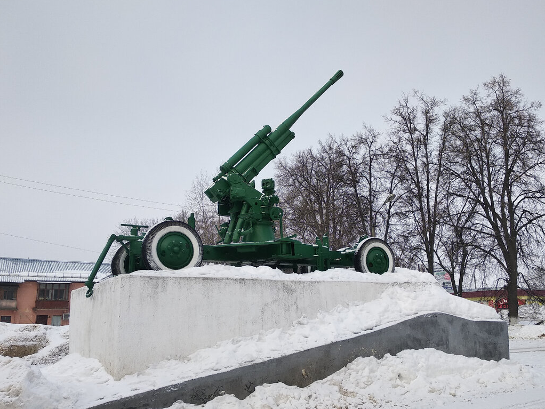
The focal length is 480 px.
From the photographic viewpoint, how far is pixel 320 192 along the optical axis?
2581cm

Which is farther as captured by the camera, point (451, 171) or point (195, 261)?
point (451, 171)

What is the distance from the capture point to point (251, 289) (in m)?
6.71

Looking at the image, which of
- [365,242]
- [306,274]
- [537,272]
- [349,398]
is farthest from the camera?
[537,272]

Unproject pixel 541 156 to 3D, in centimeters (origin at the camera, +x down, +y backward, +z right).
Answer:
(-209, -2057, 1168)

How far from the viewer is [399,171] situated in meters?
22.5

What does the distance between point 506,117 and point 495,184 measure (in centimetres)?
311

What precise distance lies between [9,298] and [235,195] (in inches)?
1199

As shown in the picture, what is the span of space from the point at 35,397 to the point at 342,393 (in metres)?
3.62

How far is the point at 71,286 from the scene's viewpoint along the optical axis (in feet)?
115

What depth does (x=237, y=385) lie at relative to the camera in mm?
5863

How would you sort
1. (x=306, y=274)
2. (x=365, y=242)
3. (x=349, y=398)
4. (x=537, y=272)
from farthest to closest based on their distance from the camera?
(x=537, y=272) → (x=365, y=242) → (x=306, y=274) → (x=349, y=398)

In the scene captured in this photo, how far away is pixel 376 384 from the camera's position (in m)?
6.47

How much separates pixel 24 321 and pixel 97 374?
31578 millimetres

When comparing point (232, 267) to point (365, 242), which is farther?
point (365, 242)

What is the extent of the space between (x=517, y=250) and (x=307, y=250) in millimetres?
15743

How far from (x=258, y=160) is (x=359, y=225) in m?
14.7

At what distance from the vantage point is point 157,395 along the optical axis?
17.6 feet

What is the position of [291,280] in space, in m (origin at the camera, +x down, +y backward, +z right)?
(1.13, -7.12, 0.28)

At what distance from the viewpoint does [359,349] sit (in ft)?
22.9

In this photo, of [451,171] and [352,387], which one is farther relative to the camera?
[451,171]

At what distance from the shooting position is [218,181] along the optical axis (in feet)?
29.8

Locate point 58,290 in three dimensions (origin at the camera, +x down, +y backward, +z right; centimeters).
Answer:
(618, -3473, -1527)
